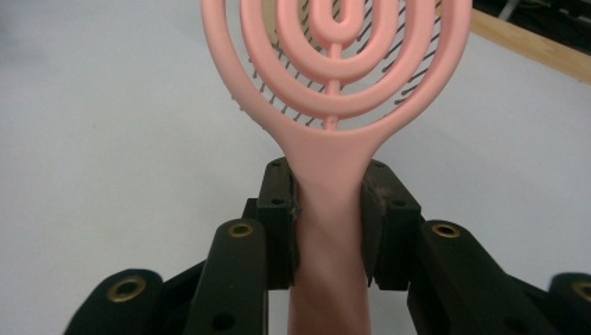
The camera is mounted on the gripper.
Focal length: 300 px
> What's the camera's distance to pixel x=20, y=295?
Options: 31.8 in | 6.3 in | 18.5 in | 10.8 in
6.3 in
> What's the camera's distance to pixel x=112, y=90?
Options: 2.1 in | 4.5 in | 9.7 in
9.7 in
> What's the camera's distance to pixel x=193, y=228?
Options: 33.6 in | 15.7 in | 7.3 in | 72.3 in
7.3 in
> What's the camera's distance to pixel x=102, y=277?
Options: 6.5 in | 3.2 in | 13.5 in | 27.7 in
6.5 in
> What's the camera's distance to pixel x=513, y=162?
Options: 15.7 in | 8.9 in | 5.1 in | 2.9 in
8.9 in
